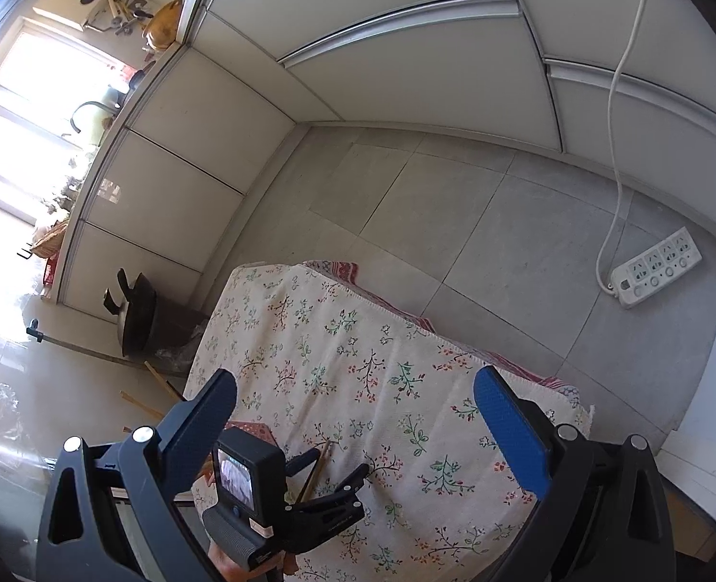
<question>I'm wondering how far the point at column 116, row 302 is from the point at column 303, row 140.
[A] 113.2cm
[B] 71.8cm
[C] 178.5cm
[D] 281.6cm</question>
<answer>[A]</answer>
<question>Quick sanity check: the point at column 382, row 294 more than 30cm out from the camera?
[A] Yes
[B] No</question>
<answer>[A]</answer>
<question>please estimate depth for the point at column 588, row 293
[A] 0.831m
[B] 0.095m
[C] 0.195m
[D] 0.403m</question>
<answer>[D]</answer>
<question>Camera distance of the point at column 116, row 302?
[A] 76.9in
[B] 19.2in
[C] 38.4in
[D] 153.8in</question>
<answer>[C]</answer>
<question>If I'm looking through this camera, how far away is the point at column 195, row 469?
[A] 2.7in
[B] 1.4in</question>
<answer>[A]</answer>
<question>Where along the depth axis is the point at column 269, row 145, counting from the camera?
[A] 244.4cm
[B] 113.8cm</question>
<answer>[B]</answer>
